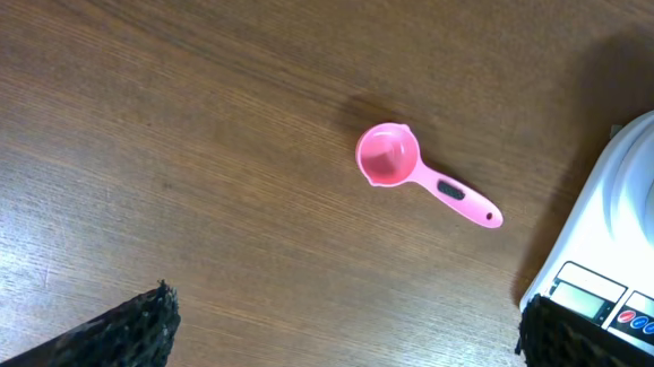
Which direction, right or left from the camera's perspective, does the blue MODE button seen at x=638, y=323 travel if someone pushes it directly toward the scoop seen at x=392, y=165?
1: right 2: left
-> 2
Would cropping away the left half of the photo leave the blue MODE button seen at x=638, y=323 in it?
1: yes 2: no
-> 1
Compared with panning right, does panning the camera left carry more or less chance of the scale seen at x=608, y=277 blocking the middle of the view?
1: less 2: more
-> 1
